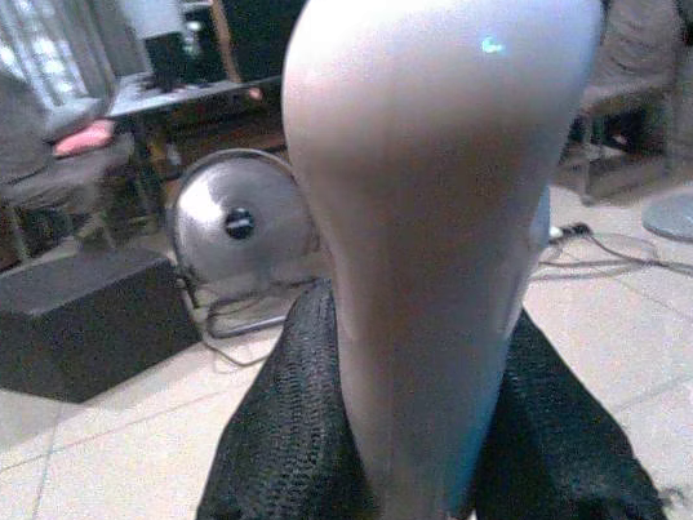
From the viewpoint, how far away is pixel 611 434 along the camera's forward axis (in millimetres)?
63

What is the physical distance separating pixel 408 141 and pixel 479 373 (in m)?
0.026

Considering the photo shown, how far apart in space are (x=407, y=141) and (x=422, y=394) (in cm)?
2.7

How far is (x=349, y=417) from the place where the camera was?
0.205 feet

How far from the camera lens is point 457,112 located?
56 millimetres

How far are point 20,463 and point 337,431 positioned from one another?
1385 mm

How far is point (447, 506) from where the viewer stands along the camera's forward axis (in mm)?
71

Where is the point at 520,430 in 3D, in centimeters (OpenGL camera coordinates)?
(2.1, -2.1, -6.3)

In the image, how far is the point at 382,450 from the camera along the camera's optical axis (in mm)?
61

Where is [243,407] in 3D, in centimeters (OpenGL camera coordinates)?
(-1.4, -2.0, -7.1)

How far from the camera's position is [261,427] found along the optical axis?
6.2 centimetres

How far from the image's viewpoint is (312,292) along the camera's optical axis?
8.1 centimetres

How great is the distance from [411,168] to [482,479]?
0.043 meters

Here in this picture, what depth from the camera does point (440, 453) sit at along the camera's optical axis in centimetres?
6.2

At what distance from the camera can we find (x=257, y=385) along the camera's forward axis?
74 millimetres

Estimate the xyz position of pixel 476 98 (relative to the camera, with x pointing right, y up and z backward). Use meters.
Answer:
(0.014, 0.017, -0.056)
